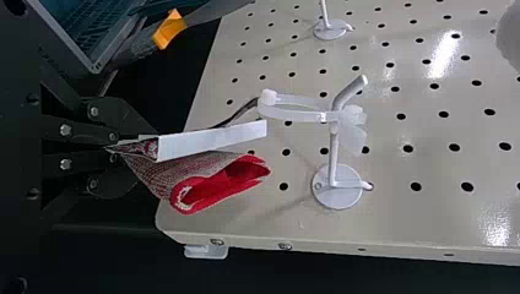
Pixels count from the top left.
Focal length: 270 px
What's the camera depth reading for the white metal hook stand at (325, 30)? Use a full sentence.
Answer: The z-distance from the camera to the white metal hook stand at (325, 30) is 10.8 inches.
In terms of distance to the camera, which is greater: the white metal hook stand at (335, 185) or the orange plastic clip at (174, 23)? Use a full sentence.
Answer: When the white metal hook stand at (335, 185) and the orange plastic clip at (174, 23) are compared by camera distance, the farther is the orange plastic clip.
